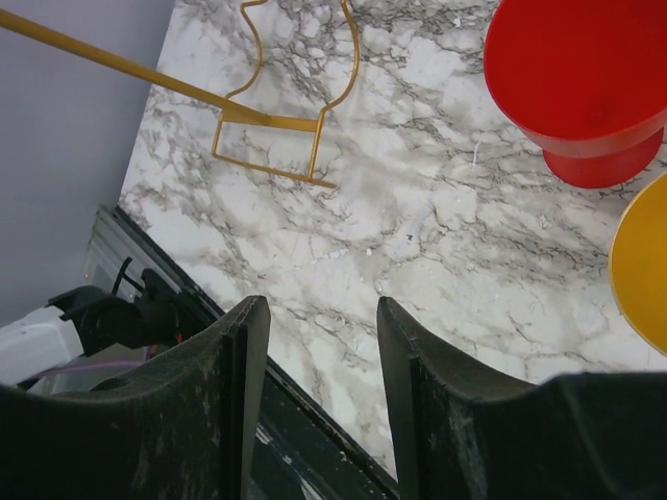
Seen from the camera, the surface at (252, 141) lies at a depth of 20 inches.
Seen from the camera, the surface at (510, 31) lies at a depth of 7 inches.
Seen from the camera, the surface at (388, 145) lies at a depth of 16 inches.
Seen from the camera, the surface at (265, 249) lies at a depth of 20 inches.
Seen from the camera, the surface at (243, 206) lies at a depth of 20 inches.
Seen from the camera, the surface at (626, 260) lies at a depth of 6 inches.
